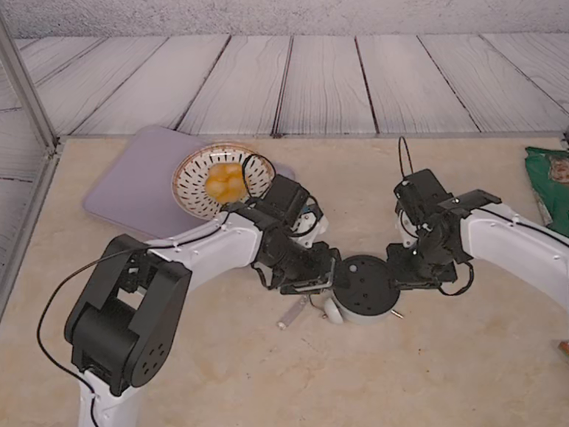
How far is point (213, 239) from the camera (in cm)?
64.3
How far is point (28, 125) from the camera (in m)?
1.21
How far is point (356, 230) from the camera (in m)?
1.08
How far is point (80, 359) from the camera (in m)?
0.56
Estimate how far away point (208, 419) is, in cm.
85.6
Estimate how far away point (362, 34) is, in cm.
107.6
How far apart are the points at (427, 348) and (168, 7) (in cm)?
75.8
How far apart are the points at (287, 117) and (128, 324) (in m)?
0.76
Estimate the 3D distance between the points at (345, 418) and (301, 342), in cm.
13.7
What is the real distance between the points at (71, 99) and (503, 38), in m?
0.90
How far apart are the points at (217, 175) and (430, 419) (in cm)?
58.3
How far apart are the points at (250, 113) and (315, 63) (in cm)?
19.4
